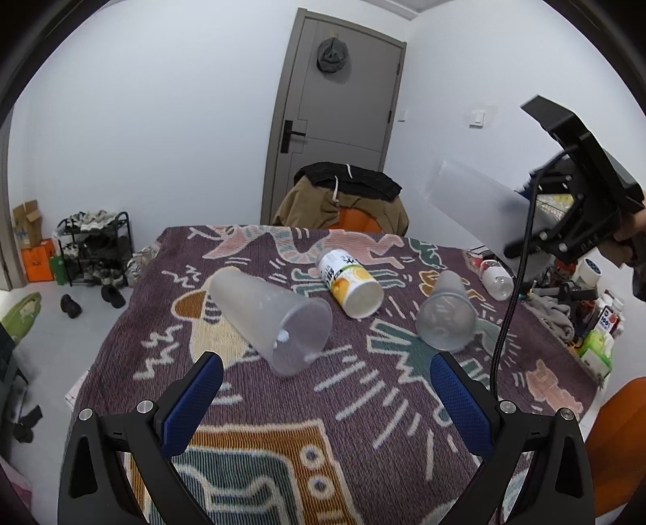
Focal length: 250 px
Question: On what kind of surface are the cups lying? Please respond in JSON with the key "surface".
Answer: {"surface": "table covered with a patterned cloth"}

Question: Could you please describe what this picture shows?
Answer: The picture shows an open gripper with blue pads facing several cups lying on a table with a patterned cloth, in a white-walled room with a grey door, while another black device is held at the right.

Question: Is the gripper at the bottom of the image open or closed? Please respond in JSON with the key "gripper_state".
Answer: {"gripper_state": "open"}

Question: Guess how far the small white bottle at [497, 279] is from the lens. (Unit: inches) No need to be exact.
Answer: As far as I can tell, the small white bottle at [497, 279] is 19 in from the camera.

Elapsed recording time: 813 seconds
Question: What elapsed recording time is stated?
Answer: The stated elapsed recording time is 813 seconds.

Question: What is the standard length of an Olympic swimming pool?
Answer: An Olympic swimming pool is 50 metres long.

